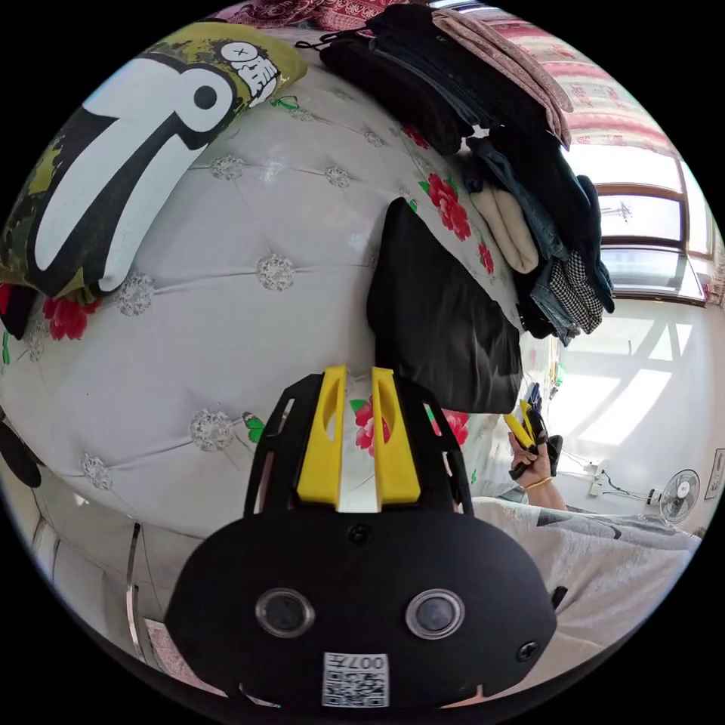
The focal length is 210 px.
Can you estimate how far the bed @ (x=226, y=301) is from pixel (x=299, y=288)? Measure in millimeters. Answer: Roughly 63 mm.
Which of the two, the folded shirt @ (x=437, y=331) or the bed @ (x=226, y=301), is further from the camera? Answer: I'd go with the folded shirt.
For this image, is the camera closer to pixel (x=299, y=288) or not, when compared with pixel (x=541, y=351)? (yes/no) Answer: Yes.
